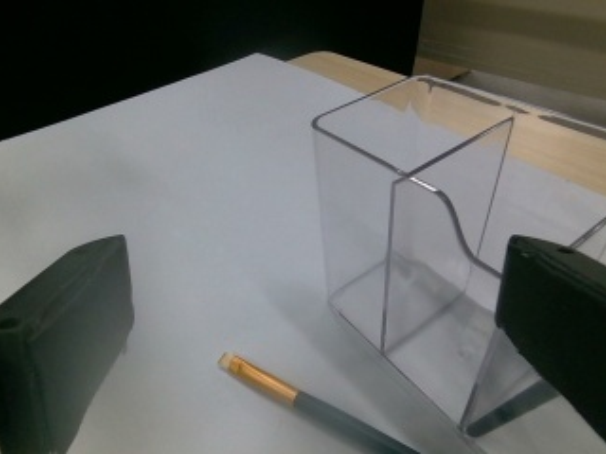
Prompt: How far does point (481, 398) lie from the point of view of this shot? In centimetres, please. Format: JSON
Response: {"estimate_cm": 13.7}

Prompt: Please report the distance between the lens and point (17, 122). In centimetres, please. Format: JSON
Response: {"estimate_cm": 66.8}

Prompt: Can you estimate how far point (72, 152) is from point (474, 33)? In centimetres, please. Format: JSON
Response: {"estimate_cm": 144.0}

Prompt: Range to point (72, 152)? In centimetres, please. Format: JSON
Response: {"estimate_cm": 36.5}

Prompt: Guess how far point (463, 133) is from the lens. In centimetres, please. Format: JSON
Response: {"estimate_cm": 16.2}

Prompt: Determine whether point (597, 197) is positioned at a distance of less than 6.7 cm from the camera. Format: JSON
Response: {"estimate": false}

